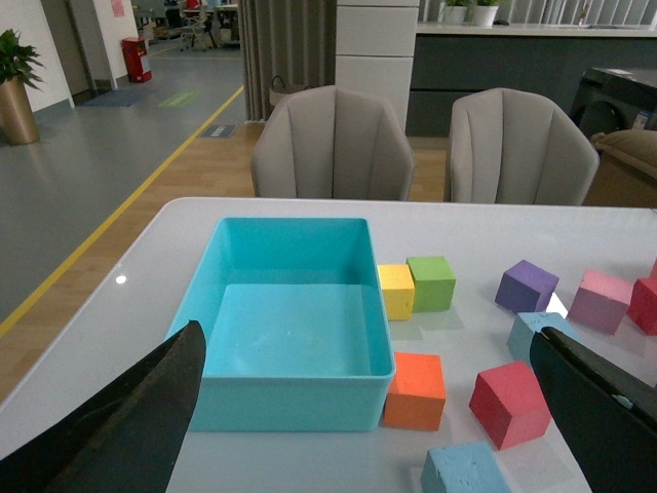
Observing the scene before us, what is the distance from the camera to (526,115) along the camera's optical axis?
1.040m

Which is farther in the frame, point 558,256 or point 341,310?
point 558,256

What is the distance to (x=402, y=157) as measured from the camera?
102.1 cm

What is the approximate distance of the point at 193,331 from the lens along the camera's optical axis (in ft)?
0.313

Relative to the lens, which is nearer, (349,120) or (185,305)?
(185,305)

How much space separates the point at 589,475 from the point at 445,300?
21.25 inches

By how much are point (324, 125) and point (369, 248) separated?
21.65 inches

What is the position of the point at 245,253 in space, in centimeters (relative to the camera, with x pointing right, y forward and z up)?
(-13.6, 68.2, -0.2)

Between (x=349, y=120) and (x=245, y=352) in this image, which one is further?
(x=349, y=120)

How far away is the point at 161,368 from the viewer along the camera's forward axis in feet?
0.265

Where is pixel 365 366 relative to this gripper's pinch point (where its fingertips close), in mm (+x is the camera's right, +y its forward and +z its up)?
(40, 425, -125)

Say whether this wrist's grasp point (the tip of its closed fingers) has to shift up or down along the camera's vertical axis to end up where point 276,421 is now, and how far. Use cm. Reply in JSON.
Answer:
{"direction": "down", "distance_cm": 15.8}

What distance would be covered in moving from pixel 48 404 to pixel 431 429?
446mm

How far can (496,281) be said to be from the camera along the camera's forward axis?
2.254 feet

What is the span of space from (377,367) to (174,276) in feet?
1.311

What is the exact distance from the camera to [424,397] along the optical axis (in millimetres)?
419

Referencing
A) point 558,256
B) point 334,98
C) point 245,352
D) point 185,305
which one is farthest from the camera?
point 334,98

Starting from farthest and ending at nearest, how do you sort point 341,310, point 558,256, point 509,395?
point 558,256 > point 341,310 > point 509,395

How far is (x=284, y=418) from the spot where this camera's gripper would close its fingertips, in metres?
0.364

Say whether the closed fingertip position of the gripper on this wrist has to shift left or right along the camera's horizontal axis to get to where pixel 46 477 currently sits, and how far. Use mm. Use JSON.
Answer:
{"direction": "left", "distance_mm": 48}

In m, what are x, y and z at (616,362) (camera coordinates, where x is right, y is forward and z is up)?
(0.385, 0.541, -0.146)

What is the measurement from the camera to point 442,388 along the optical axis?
1.398 feet

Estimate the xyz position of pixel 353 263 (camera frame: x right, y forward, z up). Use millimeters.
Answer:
(44, 690, -19)

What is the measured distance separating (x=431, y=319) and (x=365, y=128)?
594mm

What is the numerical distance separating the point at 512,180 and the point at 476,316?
1.996 ft

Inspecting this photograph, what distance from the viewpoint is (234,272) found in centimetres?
69.2

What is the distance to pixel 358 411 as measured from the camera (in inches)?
16.56
